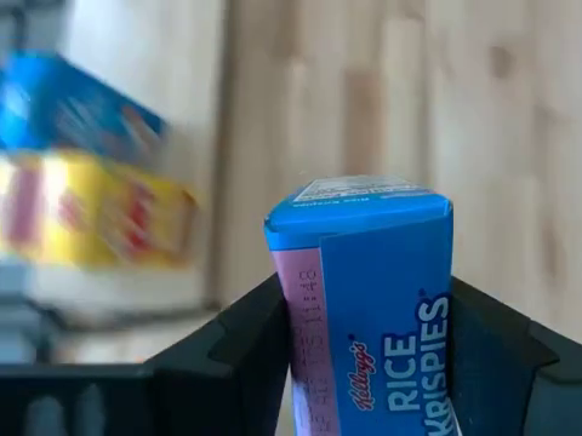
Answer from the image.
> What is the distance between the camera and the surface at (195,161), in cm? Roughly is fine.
Depth: 38 cm.
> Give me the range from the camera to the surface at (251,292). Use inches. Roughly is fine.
The surface at (251,292) sits about 3 in away.
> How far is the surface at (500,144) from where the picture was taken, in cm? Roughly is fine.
Around 34 cm.
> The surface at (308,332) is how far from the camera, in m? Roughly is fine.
It's roughly 0.09 m from the lens.
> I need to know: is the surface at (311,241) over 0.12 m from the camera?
no
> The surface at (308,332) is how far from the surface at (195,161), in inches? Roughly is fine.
About 13 in.
